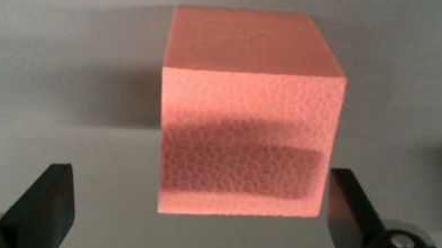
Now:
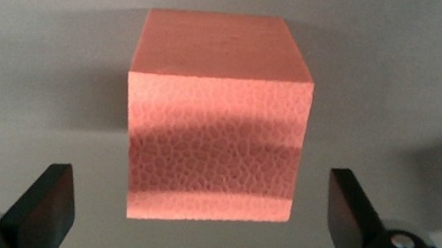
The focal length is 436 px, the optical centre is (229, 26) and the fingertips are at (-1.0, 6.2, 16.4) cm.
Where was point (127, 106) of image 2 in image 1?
[160, 101]
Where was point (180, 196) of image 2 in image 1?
[211, 191]
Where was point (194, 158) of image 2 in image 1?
[226, 153]
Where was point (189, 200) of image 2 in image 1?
[220, 195]
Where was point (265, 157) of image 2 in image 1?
[296, 152]
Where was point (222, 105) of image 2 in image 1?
[255, 99]
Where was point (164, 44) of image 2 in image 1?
[194, 40]
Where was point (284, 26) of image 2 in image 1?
[310, 22]
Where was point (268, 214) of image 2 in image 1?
[298, 210]
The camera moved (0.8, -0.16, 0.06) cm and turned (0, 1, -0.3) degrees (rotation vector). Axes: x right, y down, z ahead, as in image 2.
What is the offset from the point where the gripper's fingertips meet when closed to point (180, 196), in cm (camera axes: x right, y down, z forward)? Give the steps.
Same point in image 1: (211, 191)
Lens distortion: small
With the camera's turn undone = (211, 191) rotated by (0, -1, 0.3) degrees = (203, 191)
Parallax in x = 203 - 180 = 23 px
Pixels from centre = 203 - 229 = -26 px
Depth = (focal length * move right - pixels from centre * move ahead) / parallax = (436 * 0.8 - (-26) * 0.06) / 23 = (348.8 - (-1.56)) / 23 = 350.36 / 23 = 15.2 cm
Right of the camera = (x - centre x) * depth / focal length = (180 - 229) * 15.2 / 436 = -1.7 cm
Down from the camera = (y - centre y) * depth / focal length = (196 - 26) * 15.2 / 436 = 5.9 cm
From the fingertips = (right, down, depth) - fingertips = (-1.7, 5.9, 15.2) - (-1.0, 6.2, 16.4) = (-0.7, -0.3, -1.2) cm
Between the fingers? yes
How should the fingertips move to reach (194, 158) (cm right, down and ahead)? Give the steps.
Same point in image 1: (226, 153)
Lens distortion: small
With the camera's turn undone = (226, 153) rotated by (0, -1, 0.3) degrees = (218, 153)
Parallax in x = 218 - 194 = 24 px
Pixels from centre = 218 - 229 = -11 px
Depth = (focal length * move right - pixels from centre * move ahead) / parallax = (436 * 0.8 - (-11) * 0.06) / 24 = (348.8 - (-0.66)) / 24 = 349.46 / 24 = 14.6 cm
Right of the camera = (x - centre x) * depth / focal length = (194 - 229) * 14.6 / 436 = -1.2 cm
Down from the camera = (y - centre y) * depth / focal length = (158 - 26) * 14.6 / 436 = 4.4 cm
From the fingertips = (right, down, depth) - fingertips = (-1.2, 4.4, 14.6) - (-1.0, 6.2, 16.4) = (-0.2, -1.8, -1.8) cm
Between the fingers? no
